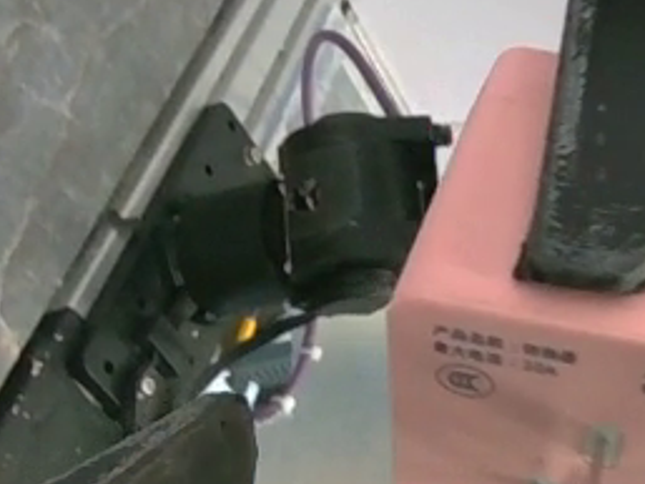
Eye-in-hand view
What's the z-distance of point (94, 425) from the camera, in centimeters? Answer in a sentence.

The camera sees point (94, 425) at a depth of 51.2 centimetres.

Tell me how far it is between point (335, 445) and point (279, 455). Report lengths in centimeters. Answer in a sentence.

The 3D distance between point (335, 445) and point (279, 455) comes to 5.9 centimetres.

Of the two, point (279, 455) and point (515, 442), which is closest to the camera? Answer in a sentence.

For point (279, 455) versus point (515, 442), closer to the camera is point (515, 442).

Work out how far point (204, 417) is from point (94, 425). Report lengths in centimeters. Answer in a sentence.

Point (94, 425) lies at a distance from point (204, 417) of about 39.5 centimetres.

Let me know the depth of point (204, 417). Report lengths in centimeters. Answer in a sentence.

The camera sees point (204, 417) at a depth of 13.1 centimetres.

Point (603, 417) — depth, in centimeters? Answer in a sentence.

Point (603, 417) is at a depth of 13.9 centimetres.

